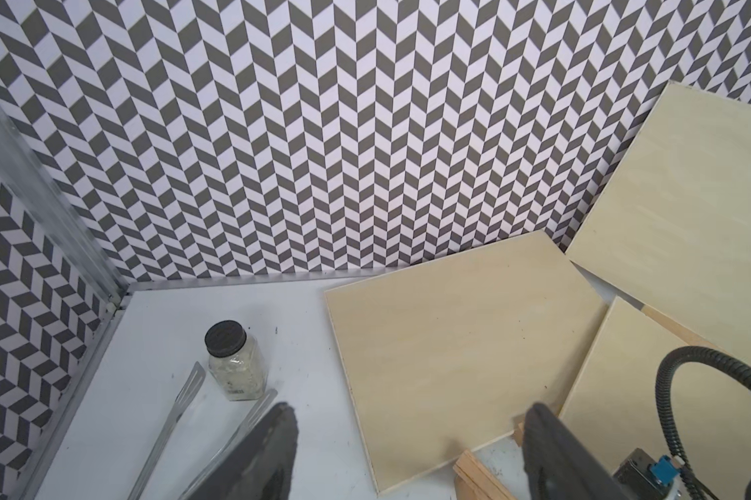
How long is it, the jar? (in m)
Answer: 0.114 m
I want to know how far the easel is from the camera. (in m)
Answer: 0.375 m
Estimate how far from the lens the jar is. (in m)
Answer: 0.417 m
